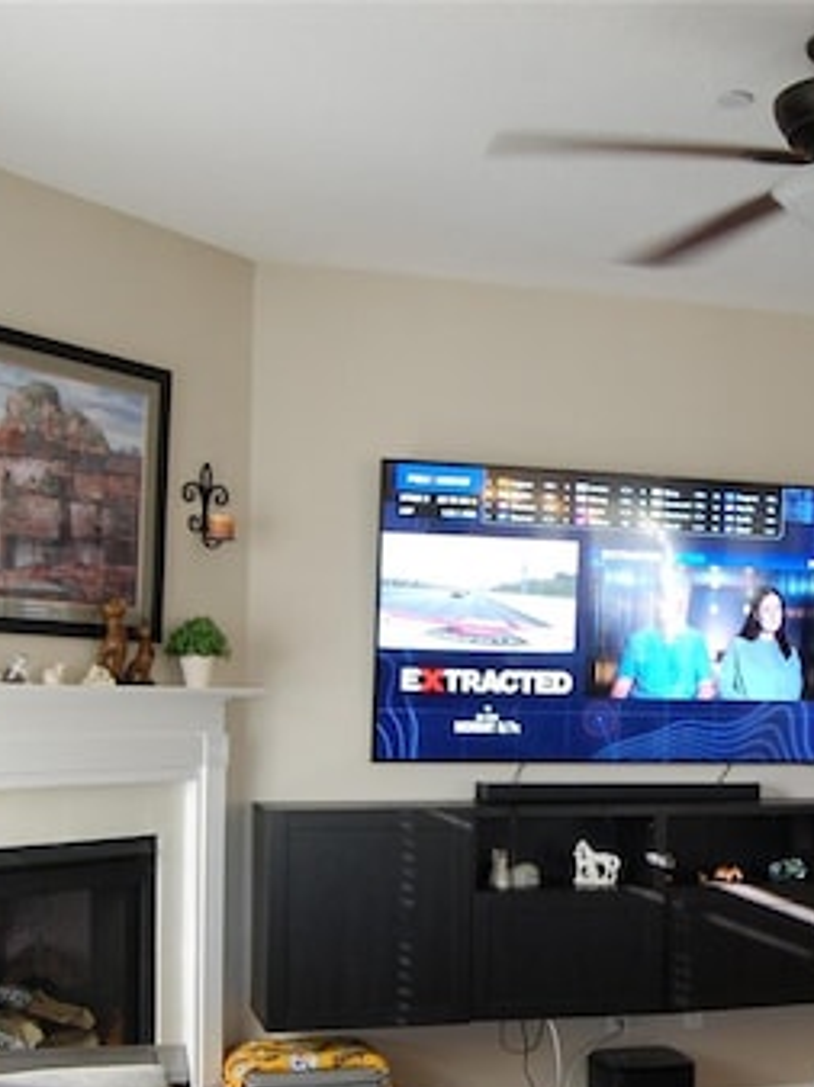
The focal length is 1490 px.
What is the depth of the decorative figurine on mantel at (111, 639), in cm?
416.4
